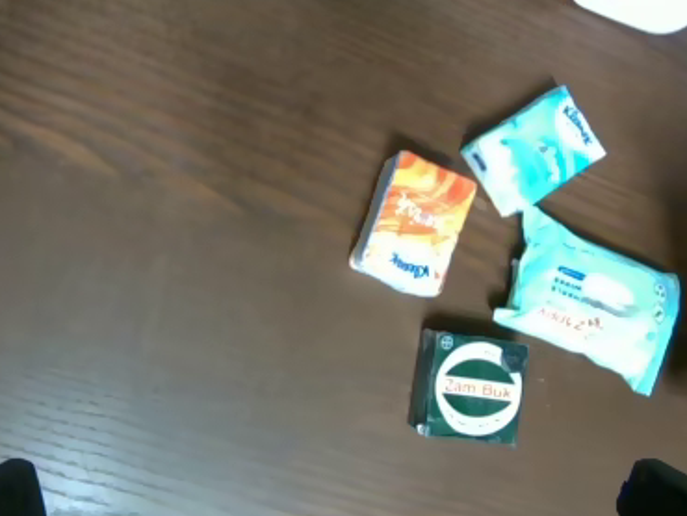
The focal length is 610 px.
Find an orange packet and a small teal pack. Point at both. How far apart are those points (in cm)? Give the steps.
Orange packet: at (401, 255), depth ≈ 34.9 cm
Small teal pack: at (526, 158), depth ≈ 36.7 cm
Difference across the image ≈ 9.8 cm
Depth difference = 36.7 − 34.9 = 1.8 cm
Straight-line distance = √(difference across the image² + depth difference²) = √(9.8² + 1.8²) = 10.0 cm
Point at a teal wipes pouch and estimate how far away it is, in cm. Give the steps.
Location: (595, 305)
Opposite edges: (515, 266), (669, 340)
Span in the image = √((669 − 515)² + (340 − 266)²) = 171 px
Actual span ≈ 11.2 cm
Distance = focal length × actual span / span in the image = 610 × 11.2 / 171 = 40.0 cm
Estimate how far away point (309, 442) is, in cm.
36.2
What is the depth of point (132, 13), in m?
0.346
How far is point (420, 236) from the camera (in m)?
0.352
